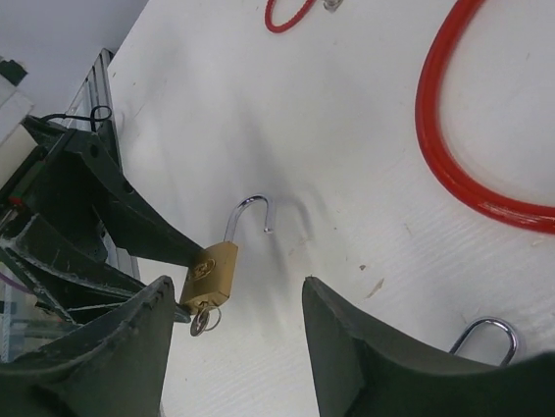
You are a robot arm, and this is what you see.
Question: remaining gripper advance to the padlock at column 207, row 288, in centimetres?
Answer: 4.7 cm along the approach axis.

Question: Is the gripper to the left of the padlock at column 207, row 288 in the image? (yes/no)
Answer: no

